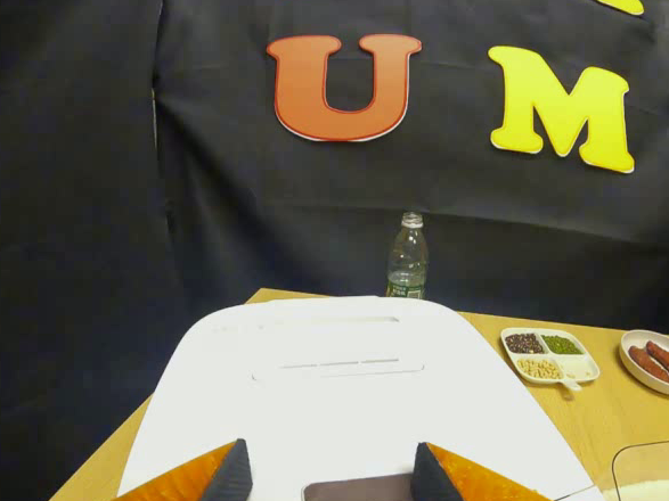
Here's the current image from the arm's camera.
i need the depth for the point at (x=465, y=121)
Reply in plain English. 641 mm or so.
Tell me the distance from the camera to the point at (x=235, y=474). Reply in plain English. The camera is 115 mm from the point at (x=235, y=474).
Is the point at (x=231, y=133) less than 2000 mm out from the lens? Yes.
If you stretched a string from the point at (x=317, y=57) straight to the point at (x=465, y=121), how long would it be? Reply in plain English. 328 mm or so.
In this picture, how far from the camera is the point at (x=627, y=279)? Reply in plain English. About 635 mm from the camera.
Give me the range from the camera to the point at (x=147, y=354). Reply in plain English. Maybe 718 mm.
